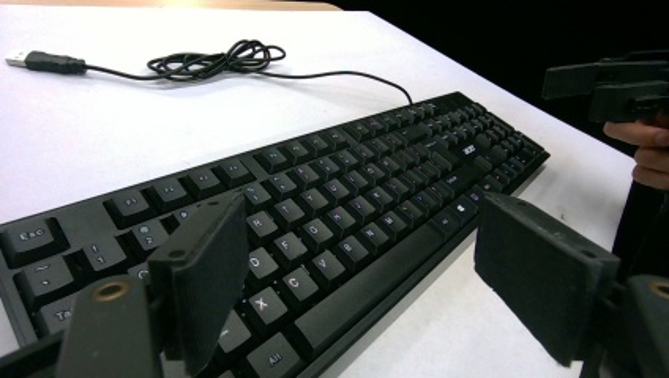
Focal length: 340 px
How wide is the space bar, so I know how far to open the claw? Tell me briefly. The physical width of the space bar comes out to 1.6 centimeters.
